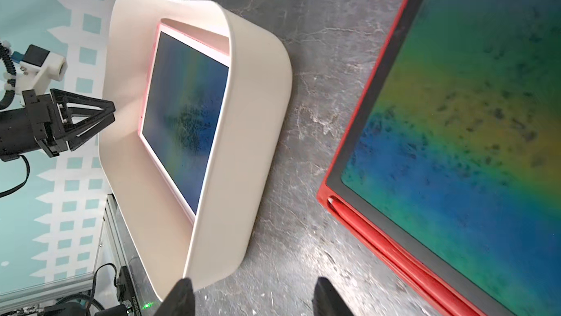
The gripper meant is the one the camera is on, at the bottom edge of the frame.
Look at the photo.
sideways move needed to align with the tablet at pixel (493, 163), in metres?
0.118 m right
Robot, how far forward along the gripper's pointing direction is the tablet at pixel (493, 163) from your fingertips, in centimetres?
5.7 cm
